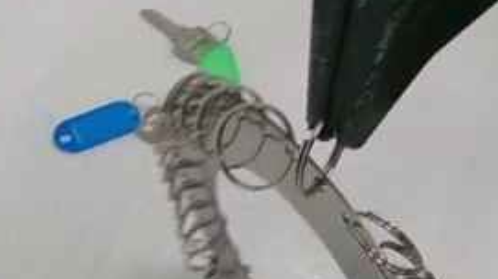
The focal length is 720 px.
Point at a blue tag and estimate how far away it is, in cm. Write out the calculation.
Position in the image: (111, 122)
Opposite edges: (54, 143), (138, 111)
Apparent size = sqrt((138 - 54)^2 + (143 - 111)^2) = 90 px
Physical size ≈ 4.9 cm
Distance from the camera = focal length * physical size / apparent size = 720 * 4.9 / 90 = 39.2 cm
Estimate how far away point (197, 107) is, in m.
0.182
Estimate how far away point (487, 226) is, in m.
0.408
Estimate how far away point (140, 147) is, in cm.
39.9
